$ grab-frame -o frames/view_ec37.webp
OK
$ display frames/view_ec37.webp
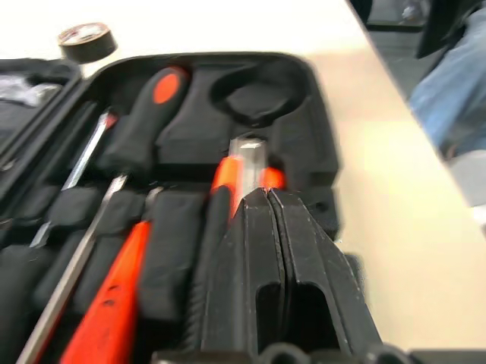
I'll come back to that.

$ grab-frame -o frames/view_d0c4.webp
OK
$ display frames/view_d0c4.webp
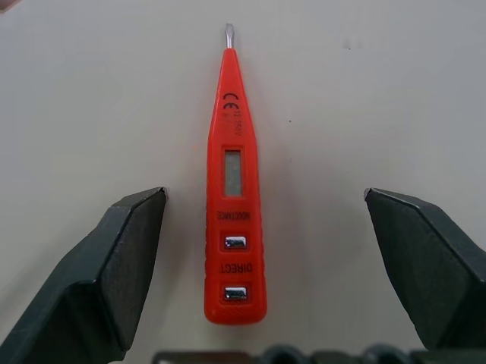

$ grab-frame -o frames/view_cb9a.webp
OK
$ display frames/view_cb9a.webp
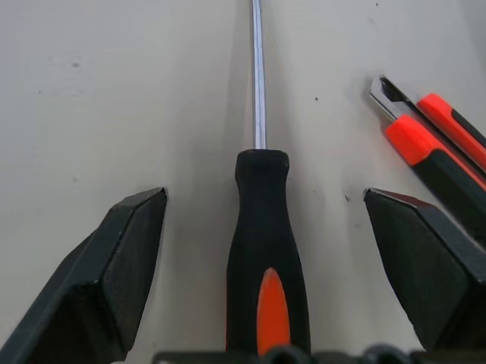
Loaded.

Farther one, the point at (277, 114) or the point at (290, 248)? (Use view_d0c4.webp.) point at (277, 114)
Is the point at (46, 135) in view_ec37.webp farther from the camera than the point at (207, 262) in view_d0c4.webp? Yes.
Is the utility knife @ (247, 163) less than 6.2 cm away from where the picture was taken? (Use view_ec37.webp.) No.
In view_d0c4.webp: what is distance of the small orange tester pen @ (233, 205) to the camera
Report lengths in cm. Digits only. 9.4
